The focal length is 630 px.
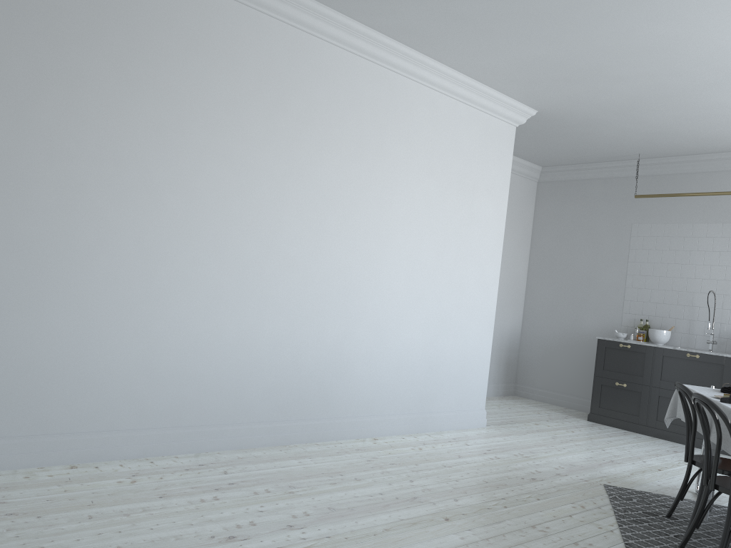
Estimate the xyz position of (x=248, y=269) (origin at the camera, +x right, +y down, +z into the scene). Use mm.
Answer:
(-850, -34, 4610)

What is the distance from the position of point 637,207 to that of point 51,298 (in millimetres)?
7053

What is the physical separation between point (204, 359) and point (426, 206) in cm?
251

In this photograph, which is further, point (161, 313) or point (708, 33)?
point (708, 33)

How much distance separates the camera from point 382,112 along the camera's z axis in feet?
17.7

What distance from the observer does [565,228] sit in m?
8.94

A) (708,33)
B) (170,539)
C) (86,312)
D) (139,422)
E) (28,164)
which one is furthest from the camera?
(708,33)

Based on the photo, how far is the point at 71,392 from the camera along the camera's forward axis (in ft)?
12.6

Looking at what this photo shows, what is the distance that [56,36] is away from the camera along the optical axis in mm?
3670

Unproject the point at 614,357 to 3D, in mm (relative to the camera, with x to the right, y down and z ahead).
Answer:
(2986, 995, 7575)

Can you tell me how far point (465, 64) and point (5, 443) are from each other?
4530 millimetres

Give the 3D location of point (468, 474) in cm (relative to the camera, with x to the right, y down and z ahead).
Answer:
(76, 148, 465)

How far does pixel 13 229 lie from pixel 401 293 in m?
3.15

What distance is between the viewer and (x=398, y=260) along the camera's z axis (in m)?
5.62

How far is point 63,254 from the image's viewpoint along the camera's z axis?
12.3 ft

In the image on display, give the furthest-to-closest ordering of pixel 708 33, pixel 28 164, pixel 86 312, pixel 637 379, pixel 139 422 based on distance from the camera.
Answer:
pixel 637 379
pixel 708 33
pixel 139 422
pixel 86 312
pixel 28 164

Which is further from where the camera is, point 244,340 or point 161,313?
point 244,340

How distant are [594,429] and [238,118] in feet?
17.2

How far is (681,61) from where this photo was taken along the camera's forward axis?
16.4ft

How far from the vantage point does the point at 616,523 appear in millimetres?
3925

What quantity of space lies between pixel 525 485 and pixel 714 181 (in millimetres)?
4985

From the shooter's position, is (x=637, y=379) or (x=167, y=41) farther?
(x=637, y=379)

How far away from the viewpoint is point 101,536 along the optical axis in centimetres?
287
